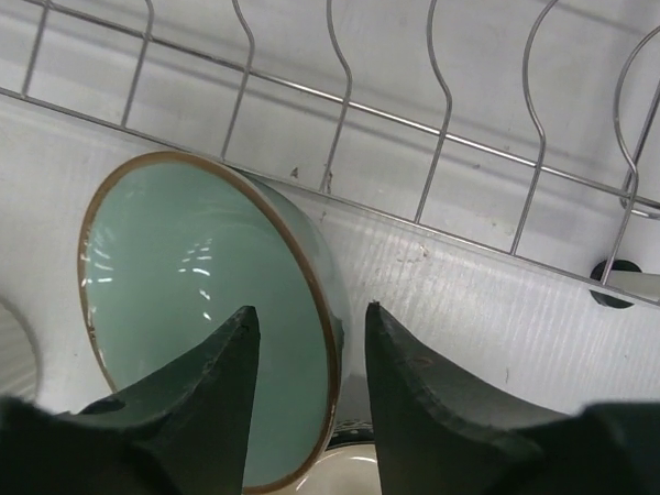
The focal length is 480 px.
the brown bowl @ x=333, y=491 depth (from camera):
0.214 metres.
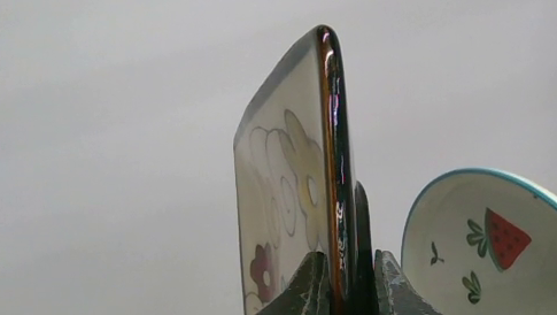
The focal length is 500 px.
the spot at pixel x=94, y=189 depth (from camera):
0.542 metres.
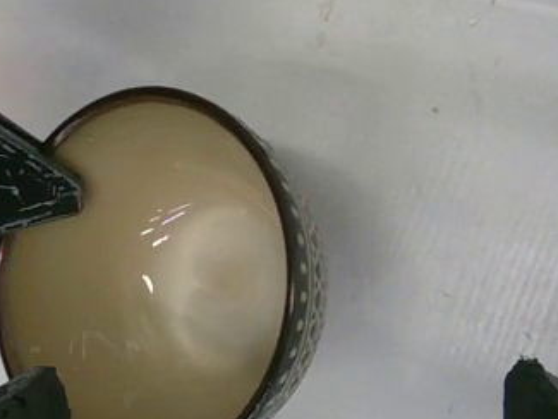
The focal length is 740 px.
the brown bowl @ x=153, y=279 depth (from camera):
0.285 metres.
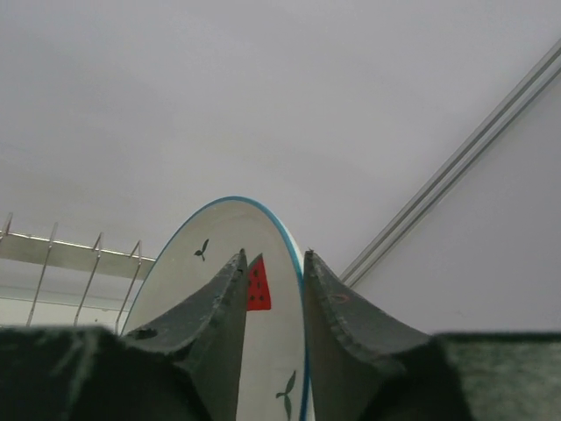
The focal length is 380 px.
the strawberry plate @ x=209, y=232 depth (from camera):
0.236 metres.
